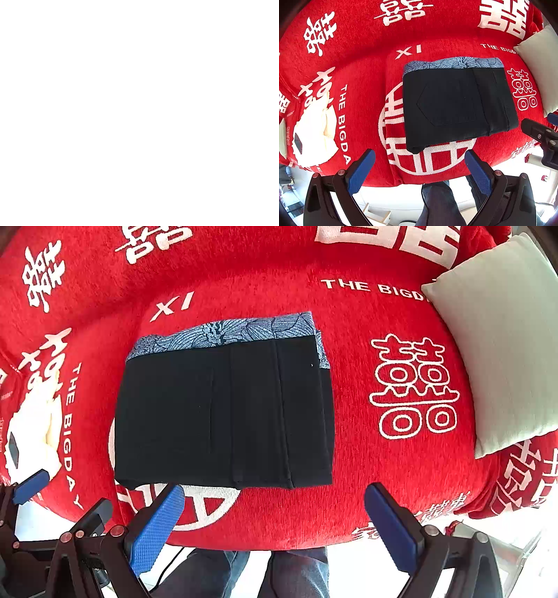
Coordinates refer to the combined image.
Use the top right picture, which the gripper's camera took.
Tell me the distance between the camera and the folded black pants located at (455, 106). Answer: approx. 21.1 cm
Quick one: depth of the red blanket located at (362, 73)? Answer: approx. 35.0 cm
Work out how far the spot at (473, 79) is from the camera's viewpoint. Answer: approx. 21.6 cm
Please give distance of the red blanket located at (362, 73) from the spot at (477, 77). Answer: approx. 38.9 cm
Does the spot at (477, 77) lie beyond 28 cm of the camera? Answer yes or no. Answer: no
